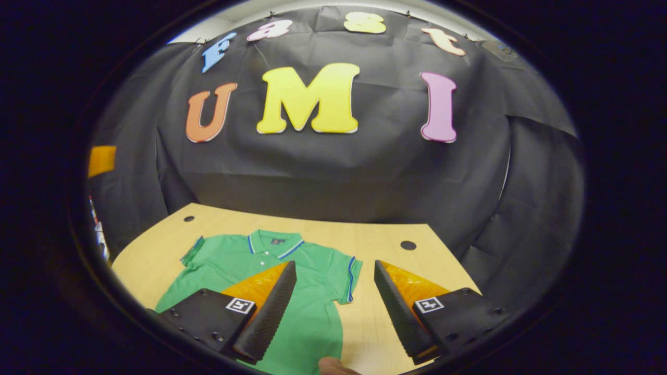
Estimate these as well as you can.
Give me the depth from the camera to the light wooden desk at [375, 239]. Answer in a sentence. The light wooden desk at [375, 239] is at a depth of 0.525 m.
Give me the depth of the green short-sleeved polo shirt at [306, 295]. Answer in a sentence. The green short-sleeved polo shirt at [306, 295] is at a depth of 0.281 m.
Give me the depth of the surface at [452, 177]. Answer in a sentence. The surface at [452, 177] is at a depth of 0.529 m.
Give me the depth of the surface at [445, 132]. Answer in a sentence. The surface at [445, 132] is at a depth of 0.472 m.
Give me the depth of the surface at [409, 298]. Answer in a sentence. The surface at [409, 298] is at a depth of 0.074 m.
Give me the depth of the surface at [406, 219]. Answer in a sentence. The surface at [406, 219] is at a depth of 0.628 m.
